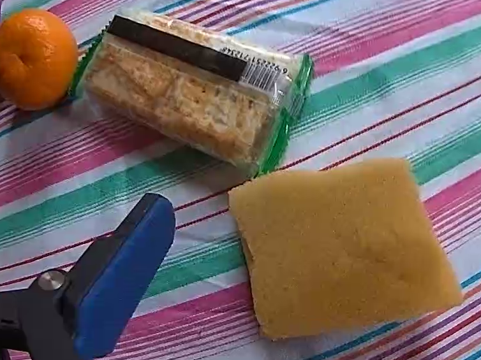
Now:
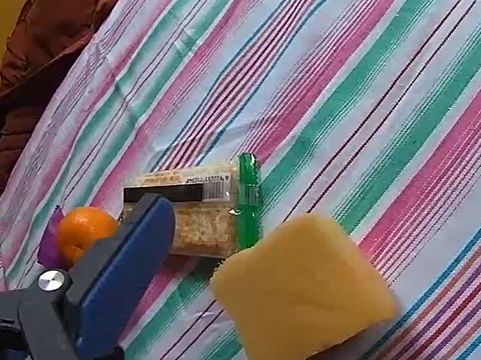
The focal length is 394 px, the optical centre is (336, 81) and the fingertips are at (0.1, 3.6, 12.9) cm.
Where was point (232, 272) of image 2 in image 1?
[282, 191]
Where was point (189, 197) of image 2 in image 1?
[217, 69]
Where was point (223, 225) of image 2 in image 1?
[256, 124]
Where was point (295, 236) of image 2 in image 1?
[383, 183]
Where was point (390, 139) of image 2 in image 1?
[468, 122]
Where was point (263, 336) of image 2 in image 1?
[294, 285]
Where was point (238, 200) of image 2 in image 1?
[284, 103]
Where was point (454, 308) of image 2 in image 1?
[475, 311]
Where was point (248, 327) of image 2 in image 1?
[272, 267]
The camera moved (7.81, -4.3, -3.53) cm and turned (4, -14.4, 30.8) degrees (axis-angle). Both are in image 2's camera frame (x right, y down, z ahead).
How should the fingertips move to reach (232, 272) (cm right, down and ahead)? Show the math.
Same point in image 1: (282, 191)
Lens distortion: large, but it mostly cancels out here
Corrected for the turn = (282, 191) rotated by (-4, 14.4, -30.8) degrees = (451, 208)
Parallax in x = 451 - 232 = 219 px
Pixels from centre = 451 - 336 = 115 px
Depth = (focal length * move right - pixels from centre * move ahead) / parallax = (394 * 7.81 - 115 * (-3.53)) / 219 = (3077.14 - (-405.95)) / 219 = 3483.09 / 219 = 15.9 cm
Right of the camera: about -4.7 cm
Down from the camera: about 8.7 cm
Offset = (right, down, depth) - fingertips = (-4.7, 8.7, 15.9) - (0.1, 3.6, 12.9) = (-4.8, 5.1, 3.0) cm
Between the fingers? no
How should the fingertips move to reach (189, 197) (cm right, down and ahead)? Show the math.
Same point in image 1: (217, 69)
Lens distortion: too large to triangulate
Estimated depth: about 19.9 cm
Right of the camera: about -8.1 cm
Down from the camera: about 6.4 cm
Offset = (right, down, depth) - fingertips = (-8.1, 6.4, 19.9) - (0.1, 3.6, 12.9) = (-8.2, 2.8, 7.0) cm
Between the fingers? no
